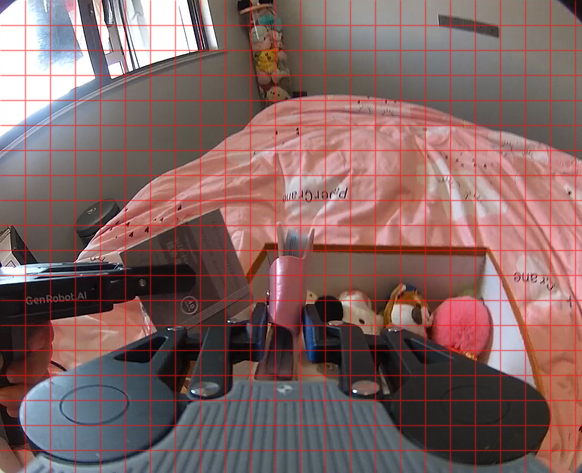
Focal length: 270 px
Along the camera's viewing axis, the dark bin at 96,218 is 100.0 centimetres out.
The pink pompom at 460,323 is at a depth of 24.6 centimetres.
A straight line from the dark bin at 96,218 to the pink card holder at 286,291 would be 121.9 centimetres long.
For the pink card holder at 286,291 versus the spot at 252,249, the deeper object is the spot at 252,249.
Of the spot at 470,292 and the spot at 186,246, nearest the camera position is the spot at 186,246.
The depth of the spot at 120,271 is 13.3 centimetres.
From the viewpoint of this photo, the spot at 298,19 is 156.4 centimetres away.
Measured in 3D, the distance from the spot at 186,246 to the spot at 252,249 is 24.1 centimetres.
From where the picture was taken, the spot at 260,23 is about 155.3 centimetres away.
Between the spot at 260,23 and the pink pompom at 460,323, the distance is 222.9 centimetres.
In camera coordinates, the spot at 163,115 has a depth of 139.6 centimetres.
